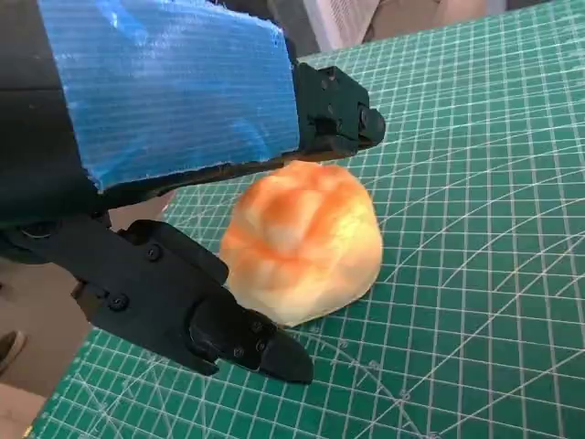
(1) Need depth of the bread at [302, 242] from the camera. I need it in mm. Roughly is fine.
Solution: 137
(2) Need the closer of the spot at pixel [424, 213] and the spot at pixel [346, 371] to the camera.
Solution: spot at pixel [346, 371]
(3) What depth would a depth sensor at the camera report for the spot at pixel [430, 160], in mm? Roughly is fine.
Solution: 206
(4) What distance separates the spot at pixel [562, 19] from the camera, in mm? Roughly is fine.
Solution: 240
(5) What's the range from the camera to the spot at pixel [486, 394], in mm? Roughly is fine.
Solution: 126
